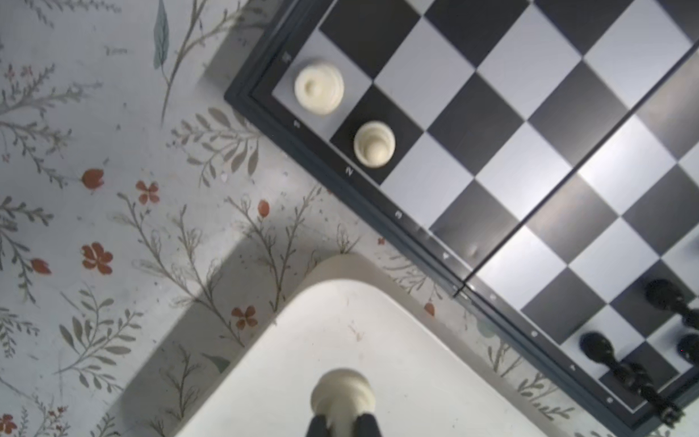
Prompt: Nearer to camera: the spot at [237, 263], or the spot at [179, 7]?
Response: spot at [179, 7]

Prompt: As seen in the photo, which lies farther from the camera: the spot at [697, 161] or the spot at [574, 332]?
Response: spot at [574, 332]

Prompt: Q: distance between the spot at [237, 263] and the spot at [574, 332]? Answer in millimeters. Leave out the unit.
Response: 162

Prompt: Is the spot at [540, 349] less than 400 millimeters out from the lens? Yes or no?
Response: Yes.

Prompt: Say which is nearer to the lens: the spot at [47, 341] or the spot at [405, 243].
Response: spot at [405, 243]

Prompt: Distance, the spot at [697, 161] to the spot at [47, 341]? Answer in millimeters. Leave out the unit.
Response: 320

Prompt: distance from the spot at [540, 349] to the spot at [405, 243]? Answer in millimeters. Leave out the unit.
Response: 82

